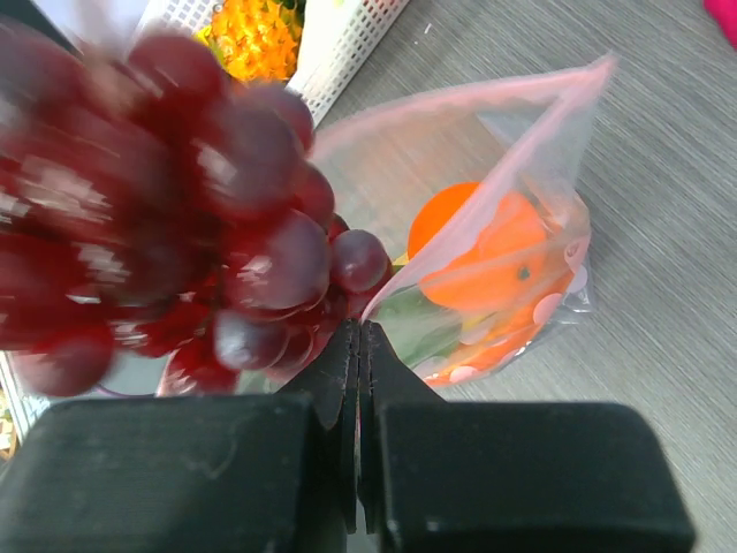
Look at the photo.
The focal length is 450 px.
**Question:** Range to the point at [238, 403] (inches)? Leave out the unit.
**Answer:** 1.4

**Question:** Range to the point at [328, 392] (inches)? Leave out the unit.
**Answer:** 3.4

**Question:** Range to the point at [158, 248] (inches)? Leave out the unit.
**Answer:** 4.1

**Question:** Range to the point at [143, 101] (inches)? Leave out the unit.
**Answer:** 3.8

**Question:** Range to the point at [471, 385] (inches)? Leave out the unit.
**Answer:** 16.8

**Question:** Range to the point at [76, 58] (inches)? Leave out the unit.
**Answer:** 3.8

